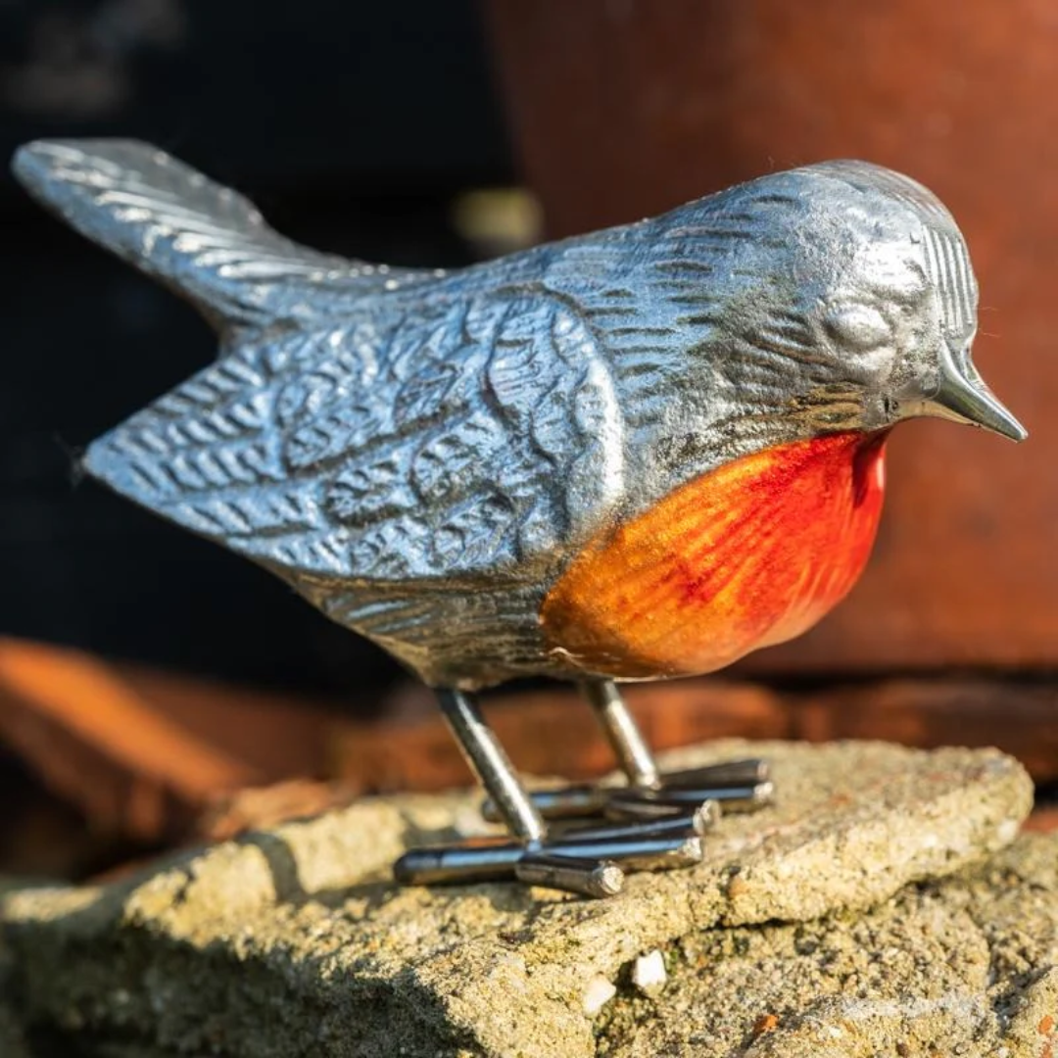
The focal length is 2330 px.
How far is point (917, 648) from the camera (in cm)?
51.2
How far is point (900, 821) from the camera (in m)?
0.382
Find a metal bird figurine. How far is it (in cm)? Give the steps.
Pixel: (548, 445)
Opposite edges: (104, 437), (1022, 437)
Size in pixels = 1022 − 104 = 918 px
Real size ≈ 14.5 cm
Depth = focal length × real size / size in pixels = 2330 × 14.5 / 918 = 36.8 cm
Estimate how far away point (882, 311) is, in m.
0.346
